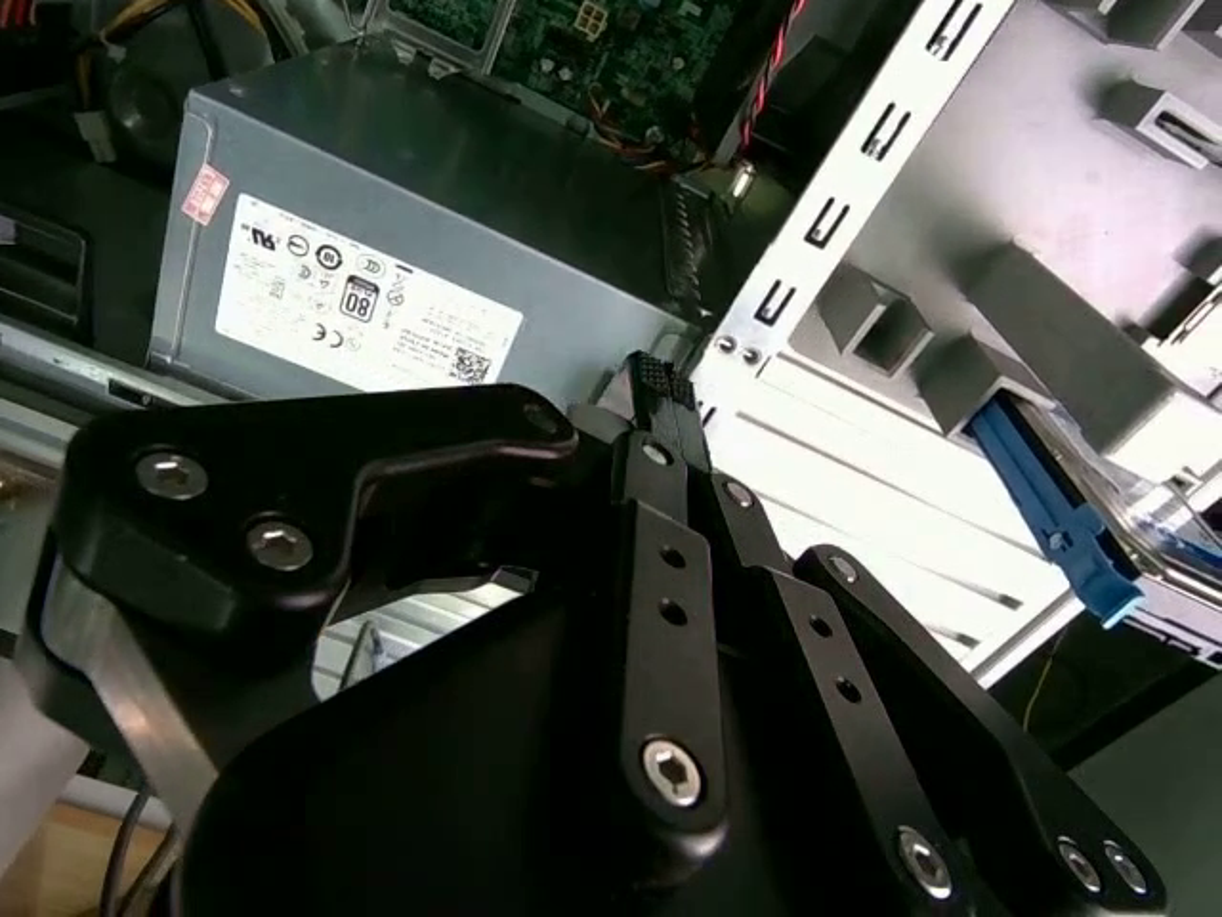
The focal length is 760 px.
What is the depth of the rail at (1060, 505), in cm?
27.1
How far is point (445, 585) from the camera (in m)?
0.107
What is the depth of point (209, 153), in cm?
18.4
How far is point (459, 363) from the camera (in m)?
0.213
